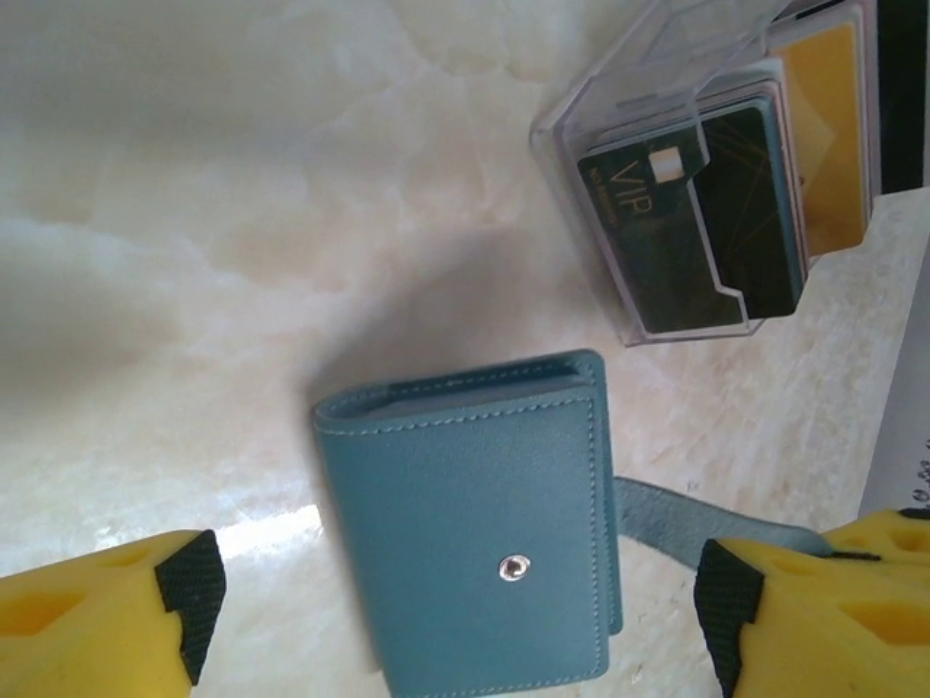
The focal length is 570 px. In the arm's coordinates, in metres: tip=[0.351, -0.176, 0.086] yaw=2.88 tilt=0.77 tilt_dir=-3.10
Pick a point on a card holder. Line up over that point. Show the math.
Card holder: pixel (472, 538)
Spot straight below the gripper: (268, 437)
Offset right in the picture ≈ 0.039 m
Offset up in the picture ≈ -0.029 m
Picture right, in the arm's axes = (cos(yaw), sin(yaw)) = (cos(2.88), sin(2.88)) = (-0.966, 0.259)
Picture up, in the arm's axes = (-sin(yaw), cos(yaw)) = (-0.259, -0.966)
Move = offset right * picture right + offset up * picture up = 0.039 * (-0.966, 0.259) + (-0.029) * (-0.259, -0.966) = (-0.030, 0.038) m
Target = tip + move = (0.351, -0.176) + (-0.030, 0.038) = (0.321, -0.138) m
Distance to move = sqrt((-0.030)^2 + 0.038^2) = 0.048 m
Lined up before moving (within 0.02 m)? 0.048 >= 0.02, so no
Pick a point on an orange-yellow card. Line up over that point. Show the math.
Orange-yellow card: pixel (829, 138)
Spot straight below the gripper: (268, 437)
Offset right in the picture ≈ 0.168 m
Offset up in the picture ≈ 0.079 m
Picture right, in the arm's axes = (cos(yaw), sin(yaw)) = (cos(2.88), sin(2.88)) = (-0.966, 0.259)
Picture up, in the arm's axes = (-sin(yaw), cos(yaw)) = (-0.259, -0.966)
Move = offset right * picture right + offset up * picture up = 0.168 * (-0.966, 0.259) + 0.079 * (-0.259, -0.966) = (-0.183, -0.033) m
Target = tip + move = (0.351, -0.176) + (-0.183, -0.033) = (0.168, -0.209) m
Distance to move = sqrt((-0.183)^2 + (-0.033)^2) = 0.186 m
Lined up before moving (within 0.02 m)? 0.186 >= 0.02, so no
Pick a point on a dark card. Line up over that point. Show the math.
Dark card: pixel (683, 218)
Spot straight below the gripper: (268, 437)
Offset right in the picture ≈ 0.128 m
Offset up in the picture ≈ 0.054 m
Picture right, in the arm's axes = (cos(yaw), sin(yaw)) = (cos(2.88), sin(2.88)) = (-0.966, 0.259)
Picture up, in the arm's axes = (-sin(yaw), cos(yaw)) = (-0.259, -0.966)
Move = offset right * picture right + offset up * picture up = 0.128 * (-0.966, 0.259) + 0.054 * (-0.259, -0.966) = (-0.138, -0.019) m
Target = tip + move = (0.351, -0.176) + (-0.138, -0.019) = (0.213, -0.195) m
Distance to move = sqrt((-0.138)^2 + (-0.019)^2) = 0.139 m
Lined up before moving (within 0.02 m)? 0.139 >= 0.02, so no
